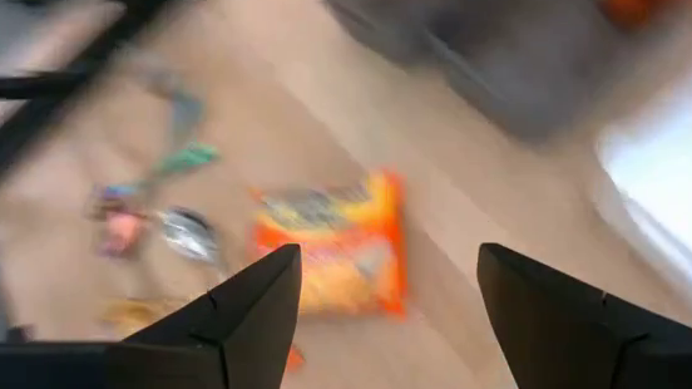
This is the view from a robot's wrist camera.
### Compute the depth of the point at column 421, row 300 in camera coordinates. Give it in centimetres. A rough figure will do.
35 centimeters

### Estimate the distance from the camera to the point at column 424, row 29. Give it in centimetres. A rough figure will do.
44 centimeters

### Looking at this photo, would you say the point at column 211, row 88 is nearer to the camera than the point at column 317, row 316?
no

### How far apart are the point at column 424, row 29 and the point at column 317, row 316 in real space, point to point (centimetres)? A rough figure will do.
32 centimeters

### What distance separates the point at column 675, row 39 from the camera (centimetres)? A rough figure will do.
33 centimeters

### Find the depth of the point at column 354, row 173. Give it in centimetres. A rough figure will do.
41 centimeters

